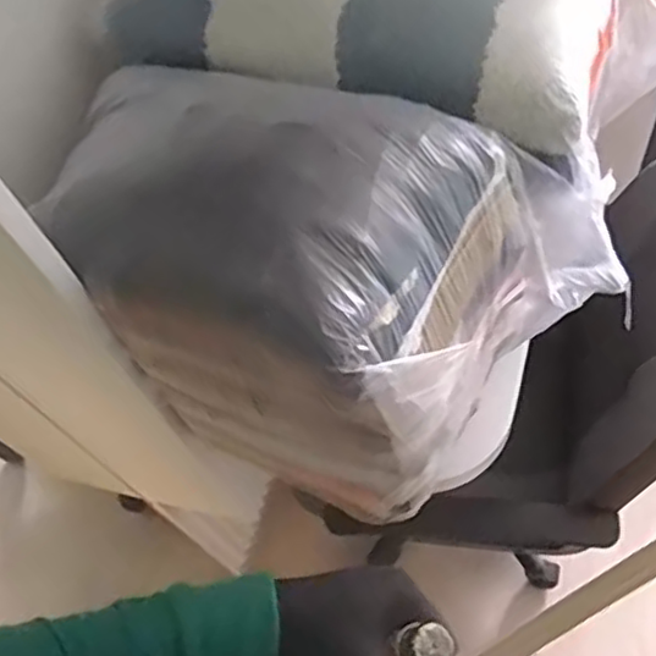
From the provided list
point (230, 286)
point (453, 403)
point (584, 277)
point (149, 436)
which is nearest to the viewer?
point (230, 286)

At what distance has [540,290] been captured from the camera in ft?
2.132

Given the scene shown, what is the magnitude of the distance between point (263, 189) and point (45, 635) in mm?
302

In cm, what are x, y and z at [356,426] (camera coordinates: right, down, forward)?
(2.0, 7.0, 53.9)

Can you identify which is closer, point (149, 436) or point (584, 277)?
point (584, 277)

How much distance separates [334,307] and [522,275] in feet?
0.713

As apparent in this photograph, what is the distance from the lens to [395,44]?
2.214 feet

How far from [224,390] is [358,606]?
19.4 centimetres

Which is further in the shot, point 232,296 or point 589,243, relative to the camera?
point 589,243

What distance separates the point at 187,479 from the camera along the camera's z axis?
1038mm

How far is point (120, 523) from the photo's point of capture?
5.536 feet

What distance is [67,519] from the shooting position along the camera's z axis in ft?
5.546

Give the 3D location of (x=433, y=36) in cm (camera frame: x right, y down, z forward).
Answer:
(9.1, -24.7, 67.3)

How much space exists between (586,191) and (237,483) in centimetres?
61.7

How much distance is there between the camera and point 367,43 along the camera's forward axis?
67.0 cm

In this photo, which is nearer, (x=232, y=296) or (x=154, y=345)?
(x=232, y=296)

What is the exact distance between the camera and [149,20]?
70.6 cm

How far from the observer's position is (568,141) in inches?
23.56

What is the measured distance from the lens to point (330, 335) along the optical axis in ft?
1.534

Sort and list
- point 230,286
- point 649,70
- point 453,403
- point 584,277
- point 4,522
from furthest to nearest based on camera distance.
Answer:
point 4,522 > point 649,70 > point 584,277 > point 453,403 > point 230,286

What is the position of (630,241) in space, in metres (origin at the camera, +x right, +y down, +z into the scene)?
(0.388, -0.111, 0.967)

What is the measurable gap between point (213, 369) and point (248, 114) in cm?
18.0

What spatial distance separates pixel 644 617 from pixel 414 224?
115.3 centimetres
